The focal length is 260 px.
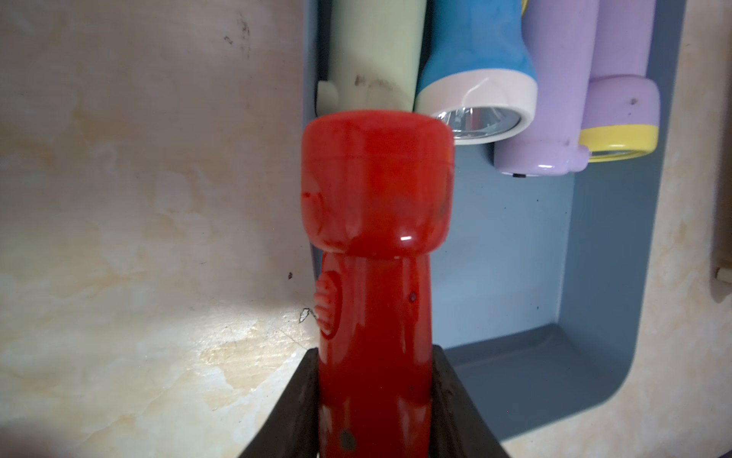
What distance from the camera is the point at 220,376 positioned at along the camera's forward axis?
0.121m

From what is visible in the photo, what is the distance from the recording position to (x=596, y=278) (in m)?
0.163

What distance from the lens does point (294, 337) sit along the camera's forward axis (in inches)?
5.08

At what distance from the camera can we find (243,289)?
11.9 centimetres

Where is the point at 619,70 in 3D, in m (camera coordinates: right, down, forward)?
(0.122, -0.068, 0.123)

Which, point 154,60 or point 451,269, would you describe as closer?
point 154,60

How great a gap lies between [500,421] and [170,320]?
16.8 centimetres

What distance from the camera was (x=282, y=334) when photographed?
12.7cm

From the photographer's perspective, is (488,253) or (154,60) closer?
(154,60)

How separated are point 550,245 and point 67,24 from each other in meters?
0.257

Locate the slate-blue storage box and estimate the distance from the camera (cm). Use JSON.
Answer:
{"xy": [506, 245], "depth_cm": 16.1}

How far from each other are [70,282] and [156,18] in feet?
0.331

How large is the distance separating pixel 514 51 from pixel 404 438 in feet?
0.384

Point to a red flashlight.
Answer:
[377, 189]

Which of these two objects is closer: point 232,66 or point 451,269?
point 232,66

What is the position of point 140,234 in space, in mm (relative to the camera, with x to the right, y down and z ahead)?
(-93, 5, 104)

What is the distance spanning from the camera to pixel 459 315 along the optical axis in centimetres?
15.7

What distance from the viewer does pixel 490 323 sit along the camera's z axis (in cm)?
16.6

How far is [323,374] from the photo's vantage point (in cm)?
6.7
